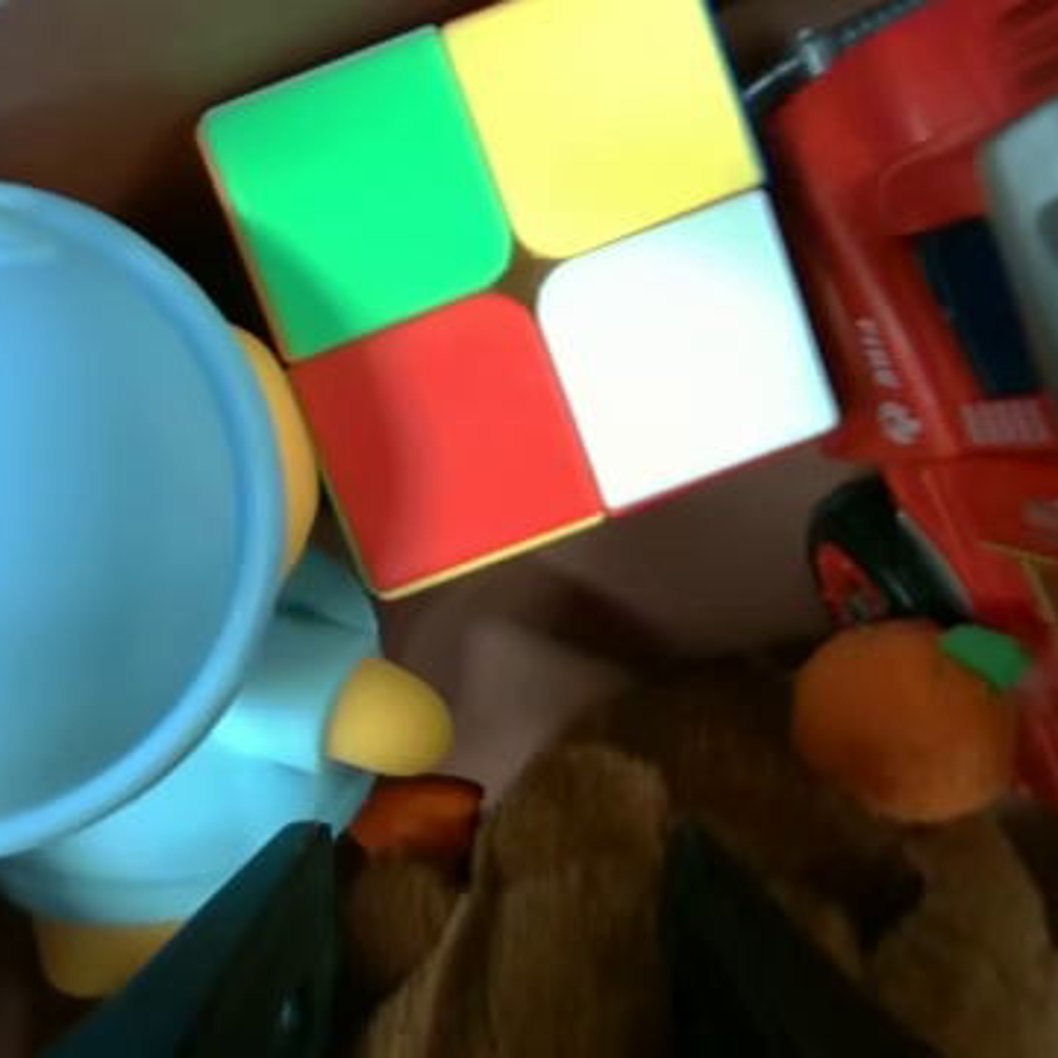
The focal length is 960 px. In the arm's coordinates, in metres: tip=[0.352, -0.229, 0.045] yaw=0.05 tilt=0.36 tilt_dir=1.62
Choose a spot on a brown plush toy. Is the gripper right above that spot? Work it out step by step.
Brown plush toy: at (506, 959)
Going straight down, the gripper lands at: (496, 868)
Gap right in the picture ≈ 0.001 m
Gap up in the picture ≈ -0.002 m
Picture right, in the arm's axes = (cos(yaw), sin(yaw)) = (cos(0.05), sin(0.05)) = (0.999, 0.050)
Picture up, in the arm's axes = (-sin(yaw), cos(yaw)) = (-0.050, 0.999)
Move = gap right × picture right + gap up × picture up = 0.001 × (0.999, 0.050) + (-0.002) × (-0.050, 0.999) = (0.001, -0.002) m
Target = tip + move = (0.352, -0.229) + (0.001, -0.002) = (0.353, -0.231) m
Distance to move = √(0.001² + (-0.002)²) = 0.002 m
Lined up (within 0.02 m)? 0.002 < 0.02, so yes
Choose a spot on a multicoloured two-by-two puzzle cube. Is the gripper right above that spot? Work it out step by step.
Multicoloured two-by-two puzzle cube: at (498, 207)
Going straight down, the gripper lands at: (496, 868)
Gap right in the picture ≈ 0.000 m
Gap up in the picture ≈ 0.065 m
Picture right, in the arm's axes = (cos(yaw), sin(yaw)) = (cos(0.05), sin(0.05)) = (0.999, 0.050)
Picture up, in the arm's axes = (-sin(yaw), cos(yaw)) = (-0.050, 0.999)
Move = gap right × picture right + gap up × picture up = 0.000 × (0.999, 0.050) + 0.065 × (-0.050, 0.999) = (-0.003, 0.065) m
Target = tip + move = (0.352, -0.229) + (-0.003, 0.065) = (0.349, -0.164) m
Distance to move = √((-0.003)² + 0.065²) = 0.065 m
Lined up (within 0.02 m)? 0.065 ≥ 0.02, so no
